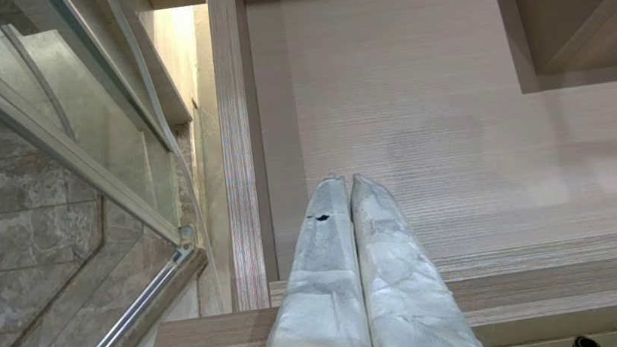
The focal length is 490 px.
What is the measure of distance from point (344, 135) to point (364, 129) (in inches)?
0.68

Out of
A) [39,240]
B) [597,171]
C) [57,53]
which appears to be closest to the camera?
[57,53]

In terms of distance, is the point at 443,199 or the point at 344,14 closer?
the point at 443,199

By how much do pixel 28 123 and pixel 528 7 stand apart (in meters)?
0.393

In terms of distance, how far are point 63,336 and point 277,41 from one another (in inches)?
15.75

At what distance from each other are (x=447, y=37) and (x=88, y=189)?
459 mm

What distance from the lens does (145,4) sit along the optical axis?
0.484 metres

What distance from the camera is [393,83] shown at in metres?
0.422

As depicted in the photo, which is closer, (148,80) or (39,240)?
(148,80)

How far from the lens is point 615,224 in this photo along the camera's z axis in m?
0.381

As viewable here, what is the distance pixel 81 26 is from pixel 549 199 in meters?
0.394

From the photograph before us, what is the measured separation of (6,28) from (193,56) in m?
0.412

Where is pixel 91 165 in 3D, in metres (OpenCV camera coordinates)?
(-0.160, -0.005, 0.356)

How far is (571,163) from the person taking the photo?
399 millimetres

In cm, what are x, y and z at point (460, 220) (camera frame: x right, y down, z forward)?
(11.7, 3.8, 38.1)

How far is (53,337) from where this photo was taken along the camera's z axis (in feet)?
1.756

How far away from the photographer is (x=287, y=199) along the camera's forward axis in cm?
38.2

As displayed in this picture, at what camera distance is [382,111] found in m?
0.413

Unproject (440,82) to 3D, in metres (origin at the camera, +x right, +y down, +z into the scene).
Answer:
(0.110, -0.076, 0.423)

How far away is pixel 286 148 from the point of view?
1.307 feet

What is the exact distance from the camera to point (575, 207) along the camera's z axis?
0.387 meters

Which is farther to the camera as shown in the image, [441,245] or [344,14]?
[344,14]

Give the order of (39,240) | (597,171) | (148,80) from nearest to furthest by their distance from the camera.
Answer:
(597,171) → (148,80) → (39,240)
